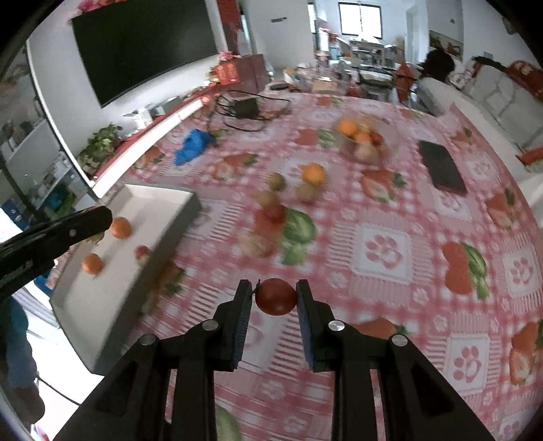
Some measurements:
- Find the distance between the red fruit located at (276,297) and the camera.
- approx. 4.3 inches
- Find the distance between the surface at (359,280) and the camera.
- approx. 7.9 inches
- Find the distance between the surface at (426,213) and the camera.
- approx. 9.4 inches
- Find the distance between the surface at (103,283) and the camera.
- approx. 9.2 inches
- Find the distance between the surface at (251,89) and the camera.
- approx. 88.7 inches
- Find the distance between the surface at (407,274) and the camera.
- approx. 7.6 inches
